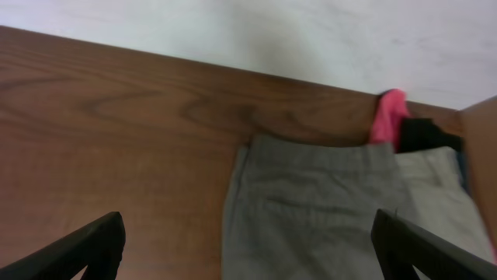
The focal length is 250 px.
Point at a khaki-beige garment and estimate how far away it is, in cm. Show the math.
Pixel: (435, 187)
Edge pixels: (418, 218), (471, 198)
Size in pixels = √((471 − 418)² + (218 − 198)²) = 57 px
Real size ≈ 8.0 cm
Distance = focal length × real size / size in pixels = 250 × 8.0 / 57 = 35.1 cm
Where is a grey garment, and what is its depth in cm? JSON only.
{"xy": [311, 206], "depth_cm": 36.2}
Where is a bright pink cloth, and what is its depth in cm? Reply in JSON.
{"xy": [388, 117], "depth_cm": 44.0}
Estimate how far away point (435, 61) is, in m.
0.38
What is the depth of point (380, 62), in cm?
39.0
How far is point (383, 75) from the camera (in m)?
0.42
